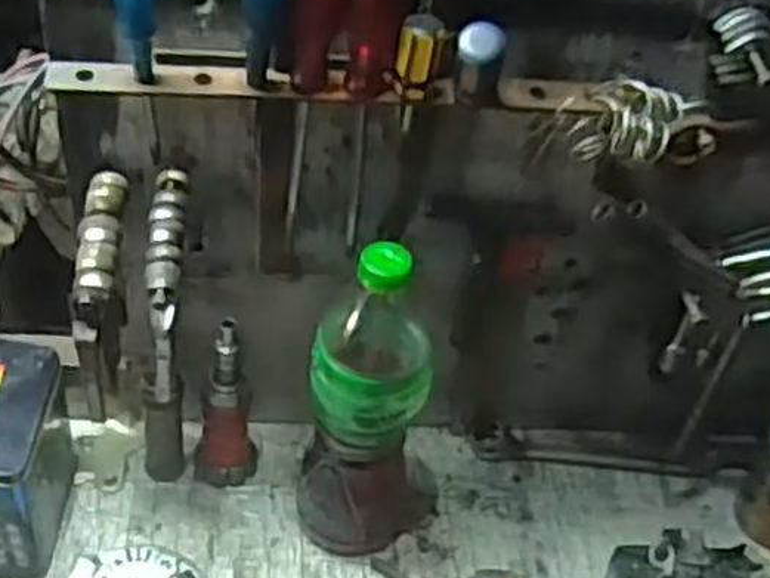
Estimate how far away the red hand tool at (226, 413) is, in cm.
78.2
